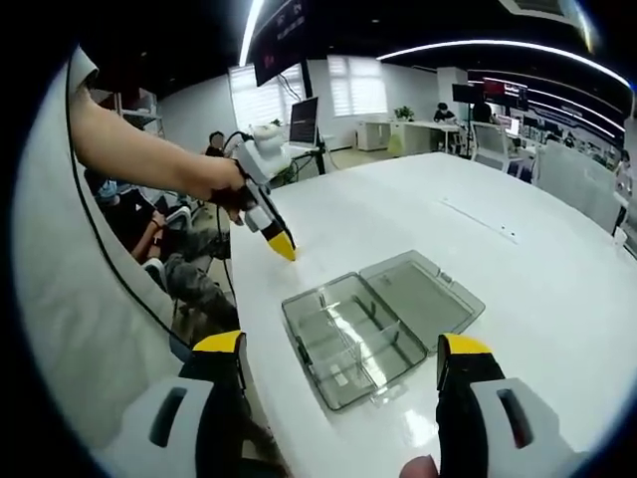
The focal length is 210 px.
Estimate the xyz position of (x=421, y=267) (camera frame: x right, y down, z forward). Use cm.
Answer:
(14.2, 4.1, 32.5)

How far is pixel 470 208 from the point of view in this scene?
0.50m

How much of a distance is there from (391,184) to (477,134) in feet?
6.03

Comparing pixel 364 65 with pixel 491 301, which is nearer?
pixel 491 301

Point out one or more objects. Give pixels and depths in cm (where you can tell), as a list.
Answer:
- thin divider [349, 352]: 21.1 cm
- table [536, 288]

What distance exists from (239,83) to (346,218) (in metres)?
4.44

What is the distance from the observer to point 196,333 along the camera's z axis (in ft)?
3.40

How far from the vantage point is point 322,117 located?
404.2cm

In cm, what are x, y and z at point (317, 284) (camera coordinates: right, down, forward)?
(-3.1, 7.2, 35.6)

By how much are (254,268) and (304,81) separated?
2.991 feet

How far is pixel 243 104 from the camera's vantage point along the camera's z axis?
3.25m

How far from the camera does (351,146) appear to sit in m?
4.66

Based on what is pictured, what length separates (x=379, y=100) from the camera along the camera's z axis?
13.934 feet

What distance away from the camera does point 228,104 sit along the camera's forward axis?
10.228 feet

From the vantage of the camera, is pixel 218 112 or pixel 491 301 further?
pixel 218 112

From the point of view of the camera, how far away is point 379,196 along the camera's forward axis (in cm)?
62.0

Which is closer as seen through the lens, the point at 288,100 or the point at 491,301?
the point at 491,301

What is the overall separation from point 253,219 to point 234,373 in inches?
9.13
